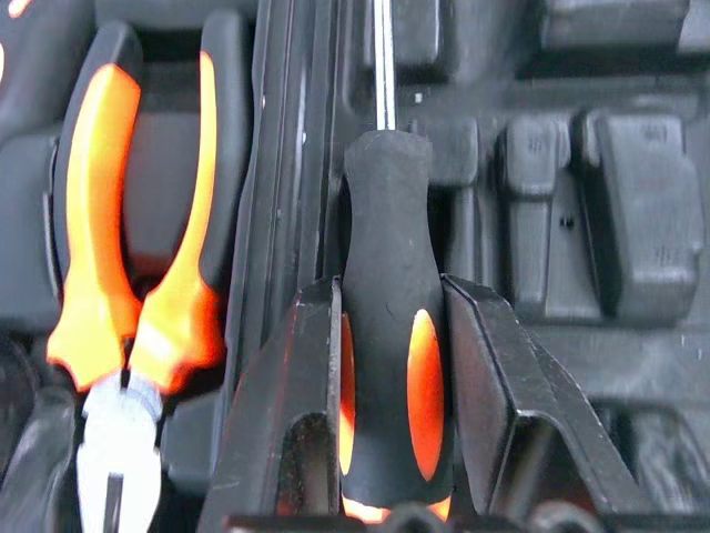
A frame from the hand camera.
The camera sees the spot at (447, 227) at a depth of 111 mm.
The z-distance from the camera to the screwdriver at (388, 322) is 81 mm.
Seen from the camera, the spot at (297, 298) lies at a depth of 85 mm.
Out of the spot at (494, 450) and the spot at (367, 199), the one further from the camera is the spot at (367, 199).
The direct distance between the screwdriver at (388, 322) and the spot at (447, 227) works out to 40 mm.
